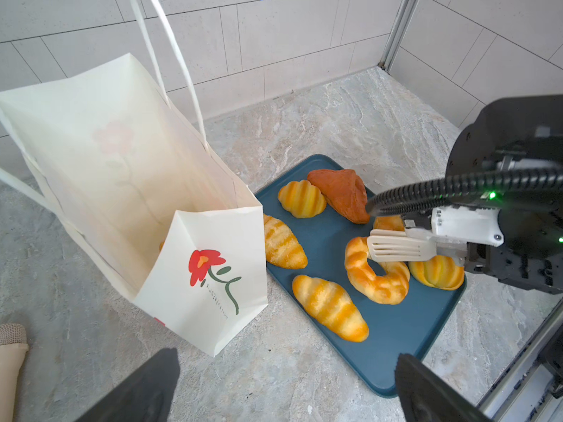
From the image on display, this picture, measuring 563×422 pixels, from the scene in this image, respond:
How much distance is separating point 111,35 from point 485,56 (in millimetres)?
831

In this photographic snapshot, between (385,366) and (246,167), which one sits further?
(246,167)

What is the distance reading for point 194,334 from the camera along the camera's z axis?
0.25 m

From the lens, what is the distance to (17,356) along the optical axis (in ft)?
0.99

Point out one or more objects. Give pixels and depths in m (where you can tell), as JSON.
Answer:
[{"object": "tray", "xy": [400, 347]}, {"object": "dark loaf", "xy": [342, 193], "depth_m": 0.446}, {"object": "ring", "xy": [371, 292]}, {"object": "bag", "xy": [181, 299], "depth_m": 0.187}]

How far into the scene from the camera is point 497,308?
393 millimetres

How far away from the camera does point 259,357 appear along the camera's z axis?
33.8cm

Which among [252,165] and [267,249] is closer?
[267,249]

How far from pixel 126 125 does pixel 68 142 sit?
5.4cm

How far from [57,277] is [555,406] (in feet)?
2.56

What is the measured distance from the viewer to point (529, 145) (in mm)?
134

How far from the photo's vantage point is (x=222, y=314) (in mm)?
276

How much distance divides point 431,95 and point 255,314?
2.649 ft

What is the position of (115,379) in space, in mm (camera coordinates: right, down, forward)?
(-225, 215, 314)

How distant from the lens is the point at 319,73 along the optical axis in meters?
0.72

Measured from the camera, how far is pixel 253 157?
1.795 feet

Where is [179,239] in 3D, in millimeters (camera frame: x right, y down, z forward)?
(-67, 18, 157)

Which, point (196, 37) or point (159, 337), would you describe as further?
point (196, 37)
